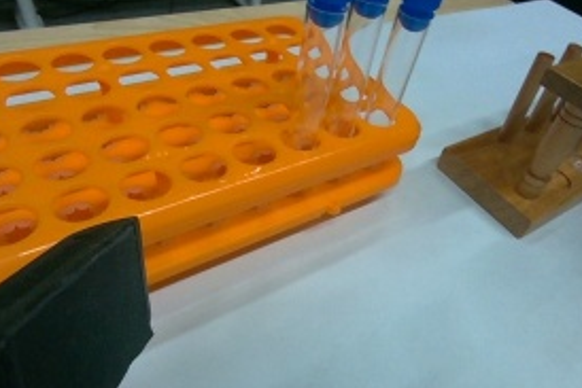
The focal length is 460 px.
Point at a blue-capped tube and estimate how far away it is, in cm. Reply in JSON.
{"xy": [321, 43], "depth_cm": 16.7}
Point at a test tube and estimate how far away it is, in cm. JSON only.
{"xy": [415, 11], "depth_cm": 17.6}
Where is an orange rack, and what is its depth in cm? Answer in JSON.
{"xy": [45, 140], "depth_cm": 17.6}
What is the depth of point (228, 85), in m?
0.220
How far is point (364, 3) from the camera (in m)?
0.171
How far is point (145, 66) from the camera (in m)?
0.219
